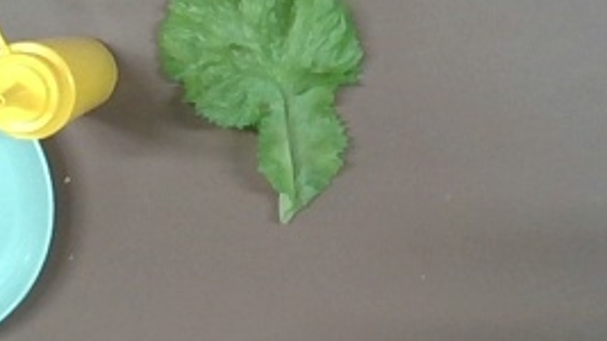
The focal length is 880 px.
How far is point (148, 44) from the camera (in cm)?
55.8
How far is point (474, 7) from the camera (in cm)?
54.8
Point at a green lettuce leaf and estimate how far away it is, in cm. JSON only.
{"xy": [258, 39], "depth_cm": 54.4}
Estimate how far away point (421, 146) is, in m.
0.563
